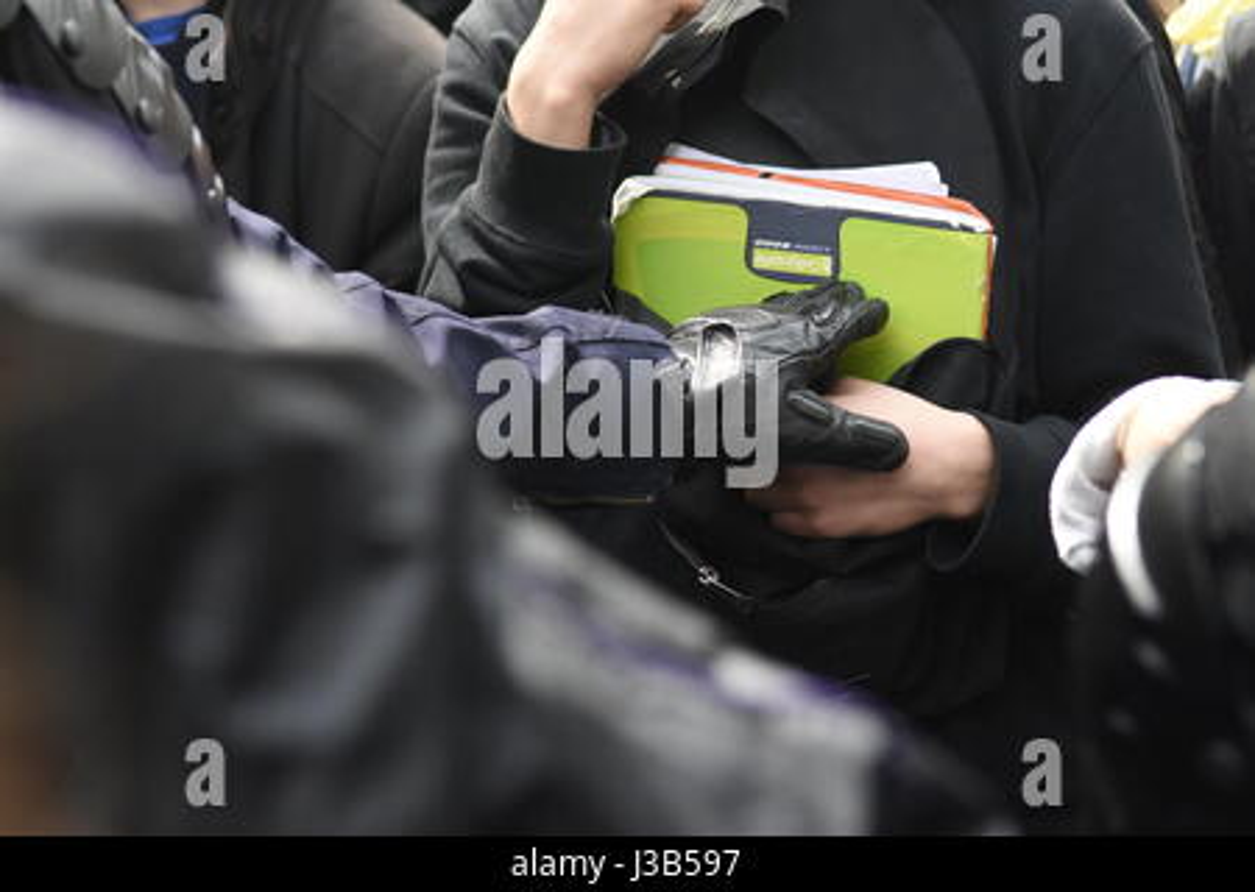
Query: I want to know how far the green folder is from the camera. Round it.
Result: 1.6 m or so.
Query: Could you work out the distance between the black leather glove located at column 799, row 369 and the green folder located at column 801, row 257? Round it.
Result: It comes to 0.1 m.
